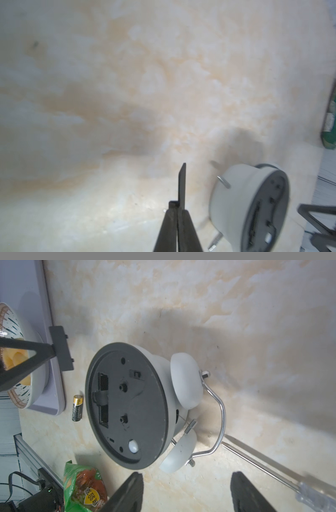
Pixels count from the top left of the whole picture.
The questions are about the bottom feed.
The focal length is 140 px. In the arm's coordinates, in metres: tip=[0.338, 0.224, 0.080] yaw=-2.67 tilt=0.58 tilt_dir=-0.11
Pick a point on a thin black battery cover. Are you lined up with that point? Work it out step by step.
Thin black battery cover: pixel (61, 349)
Going straight down, the gripper lands at: (220, 436)
Gap right in the image ≈ -0.201 m
Gap up in the image ≈ 0.083 m
Image right, in the arm's axes = (cos(yaw), sin(yaw)) = (cos(-2.67), sin(-2.67)) = (-0.891, -0.454)
Image up, in the arm's axes = (-sin(yaw), cos(yaw)) = (0.454, -0.891)
Move = gap right × image right + gap up × image up = -0.201 × (-0.891, -0.454) + 0.083 × (0.454, -0.891) = (0.217, 0.017) m
Goal = tip + move = (0.338, 0.224) + (0.217, 0.017) = (0.555, 0.241) m
Distance to move = √(0.217² + 0.017²) = 0.218 m
Lined up (within 0.02 m)? 0.218 ≥ 0.02, so no
